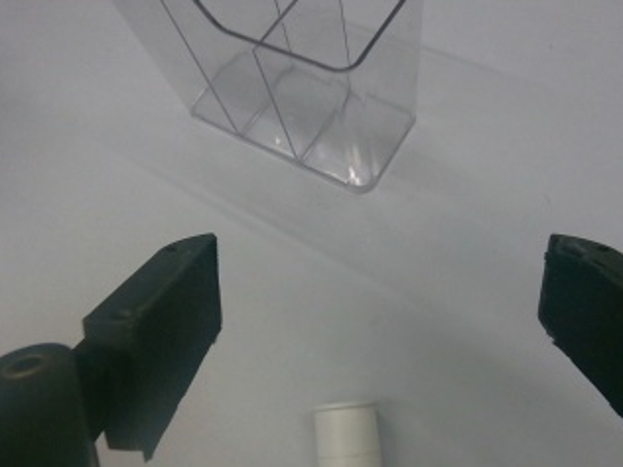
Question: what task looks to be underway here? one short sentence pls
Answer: The gripper seems to be moving in to pick up the white cylindrical item, perhaps to put it in the clear divided holder.

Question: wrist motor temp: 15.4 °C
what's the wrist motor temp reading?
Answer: It's 15.4 °C

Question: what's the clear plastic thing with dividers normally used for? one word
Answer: Storage

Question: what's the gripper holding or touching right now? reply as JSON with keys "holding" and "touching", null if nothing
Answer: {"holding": null, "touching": null}

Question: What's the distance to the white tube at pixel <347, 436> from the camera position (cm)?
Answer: 15.6cm

